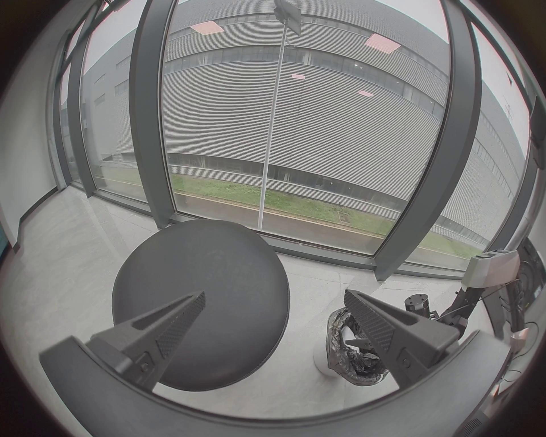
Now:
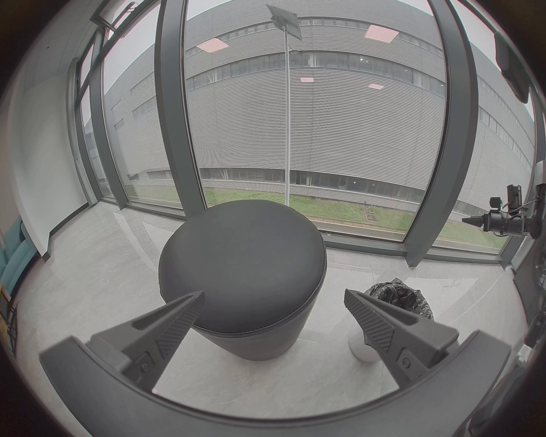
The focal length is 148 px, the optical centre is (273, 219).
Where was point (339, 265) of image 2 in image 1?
[308, 277]
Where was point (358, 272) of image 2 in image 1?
[327, 284]
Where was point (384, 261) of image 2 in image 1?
[353, 273]
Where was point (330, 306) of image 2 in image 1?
[296, 320]
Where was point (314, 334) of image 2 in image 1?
[279, 348]
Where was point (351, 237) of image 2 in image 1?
[322, 248]
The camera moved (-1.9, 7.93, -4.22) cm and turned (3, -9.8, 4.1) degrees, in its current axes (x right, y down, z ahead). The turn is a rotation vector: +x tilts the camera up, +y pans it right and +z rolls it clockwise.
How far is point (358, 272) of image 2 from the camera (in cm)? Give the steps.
Match in image 1: (327, 284)
Lens distortion: too large to triangulate
Depth: about 67.4 cm
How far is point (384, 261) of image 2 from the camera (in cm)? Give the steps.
Match in image 1: (353, 273)
Lens distortion: too large to triangulate
Depth: about 70.8 cm
